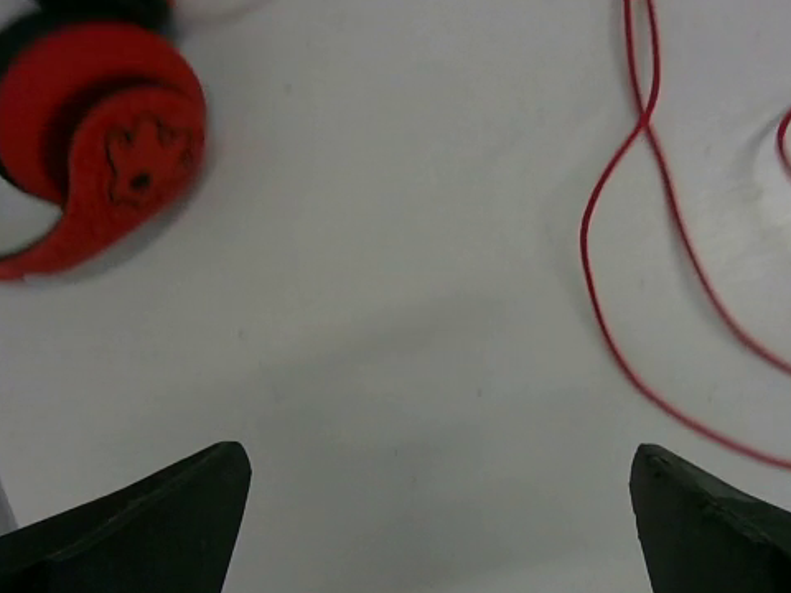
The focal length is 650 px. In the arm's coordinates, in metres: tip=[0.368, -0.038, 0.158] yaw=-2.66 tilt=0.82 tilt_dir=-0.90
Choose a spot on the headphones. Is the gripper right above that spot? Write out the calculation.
Headphones: pixel (84, 106)
Going straight down, the gripper lands at: (515, 395)
Error right in the picture ≈ -0.154 m
Error up in the picture ≈ 0.116 m
Picture right, in the arm's axes = (cos(yaw), sin(yaw)) = (cos(-2.66), sin(-2.66)) = (-0.886, -0.463)
Picture up, in the arm's axes = (-sin(yaw), cos(yaw)) = (0.463, -0.886)
Move = error right × picture right + error up × picture up = -0.154 × (-0.886, -0.463) + 0.116 × (0.463, -0.886) = (0.190, -0.031) m
Goal = tip + move = (0.368, -0.038) + (0.190, -0.031) = (0.558, -0.069) m
Distance to move = √(0.190² + (-0.031)²) = 0.193 m
Lined up (within 0.02 m)? 0.193 ≥ 0.02, so no
